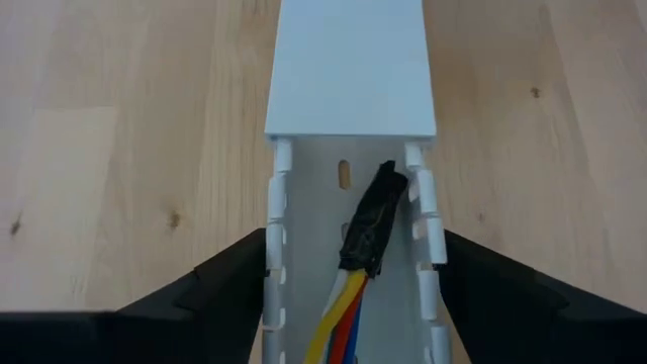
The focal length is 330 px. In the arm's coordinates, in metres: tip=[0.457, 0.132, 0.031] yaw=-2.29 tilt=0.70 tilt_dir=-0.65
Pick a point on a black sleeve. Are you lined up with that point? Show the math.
Black sleeve: pixel (373, 218)
Going straight down, the gripper lands at: (356, 242)
Offset right in the picture ≈ 0.006 m
Offset up in the picture ≈ 0.007 m
Picture right, in the arm's axes = (cos(yaw), sin(yaw)) = (cos(-2.29), sin(-2.29)) = (-0.659, -0.752)
Picture up, in the arm's axes = (-sin(yaw), cos(yaw)) = (0.752, -0.659)
Move = offset right * picture right + offset up * picture up = 0.006 * (-0.659, -0.752) + 0.007 * (0.752, -0.659) = (0.001, -0.009) m
Target = tip + move = (0.457, 0.132) + (0.001, -0.009) = (0.458, 0.123) m
Length of the move = sqrt(0.001^2 + (-0.009)^2) = 0.009 m
Lined up (within 0.02 m)? 0.009 < 0.02, so yes
